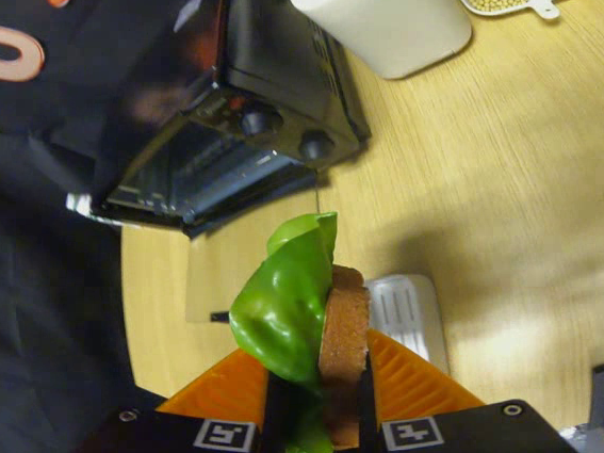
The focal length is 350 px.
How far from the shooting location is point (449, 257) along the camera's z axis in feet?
0.97

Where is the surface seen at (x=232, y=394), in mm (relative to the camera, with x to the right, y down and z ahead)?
(-22, 62, 97)

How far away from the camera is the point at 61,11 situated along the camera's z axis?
0.47 meters

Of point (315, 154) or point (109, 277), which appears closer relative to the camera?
point (315, 154)

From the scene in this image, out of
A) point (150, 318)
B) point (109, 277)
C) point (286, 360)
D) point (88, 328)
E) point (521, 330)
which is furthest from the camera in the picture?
point (109, 277)

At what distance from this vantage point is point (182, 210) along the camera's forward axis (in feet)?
1.64

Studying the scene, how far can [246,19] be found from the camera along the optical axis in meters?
0.26

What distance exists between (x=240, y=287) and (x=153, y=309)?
11.36 inches

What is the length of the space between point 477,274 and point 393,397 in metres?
0.22

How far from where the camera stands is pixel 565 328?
21.7 cm

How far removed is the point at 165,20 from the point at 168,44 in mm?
424

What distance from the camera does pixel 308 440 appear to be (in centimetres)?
10.7

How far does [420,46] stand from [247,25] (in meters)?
0.17

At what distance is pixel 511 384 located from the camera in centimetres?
23.7

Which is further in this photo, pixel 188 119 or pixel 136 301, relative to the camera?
pixel 136 301

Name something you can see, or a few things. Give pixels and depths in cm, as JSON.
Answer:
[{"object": "black toaster oven", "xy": [232, 101], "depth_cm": 24.4}, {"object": "white ribbed tray", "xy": [411, 314], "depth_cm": 24.9}, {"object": "wooden table", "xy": [582, 197], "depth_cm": 22.0}, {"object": "brown bread slice", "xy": [344, 330], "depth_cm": 11.5}, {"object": "food", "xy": [287, 303], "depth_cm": 11.7}]

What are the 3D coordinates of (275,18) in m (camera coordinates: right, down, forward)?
(-0.030, -0.240, 0.295)

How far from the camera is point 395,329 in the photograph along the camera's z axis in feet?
0.83
